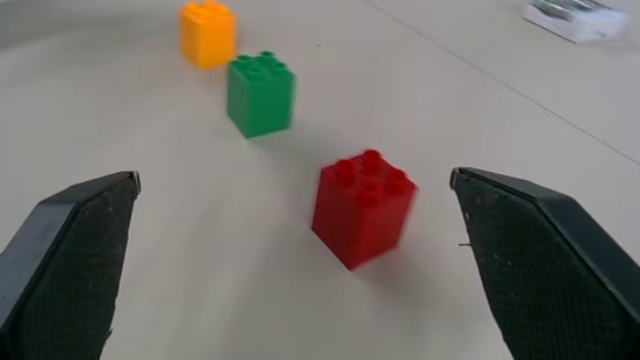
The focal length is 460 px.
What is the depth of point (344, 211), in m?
0.192
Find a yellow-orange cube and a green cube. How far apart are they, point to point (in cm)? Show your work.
Yellow-orange cube: pixel (207, 21), depth ≈ 31.8 cm
Green cube: pixel (261, 83), depth ≈ 25.6 cm
Offset across the image ≈ 6.6 cm
Depth offset = 31.8 − 25.6 = 6.2 cm
Total distance = √(offset across the image² + depth offset²) = √(6.6² + 6.2²) = 9.1 cm
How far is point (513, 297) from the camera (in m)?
0.079
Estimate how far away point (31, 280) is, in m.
0.060
